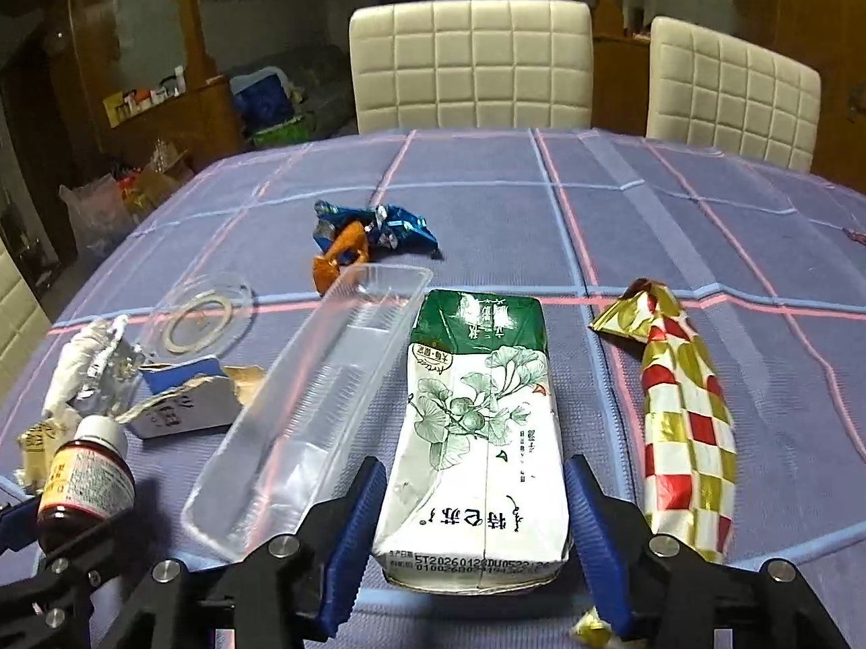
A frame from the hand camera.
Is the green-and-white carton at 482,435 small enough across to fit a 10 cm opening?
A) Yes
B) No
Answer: A) Yes
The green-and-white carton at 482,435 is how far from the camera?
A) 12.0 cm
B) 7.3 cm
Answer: A) 12.0 cm
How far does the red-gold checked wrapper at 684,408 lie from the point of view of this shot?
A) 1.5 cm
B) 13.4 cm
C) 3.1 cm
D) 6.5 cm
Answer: B) 13.4 cm
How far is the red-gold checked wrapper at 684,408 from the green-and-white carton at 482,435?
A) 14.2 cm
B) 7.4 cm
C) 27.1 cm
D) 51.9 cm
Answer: B) 7.4 cm
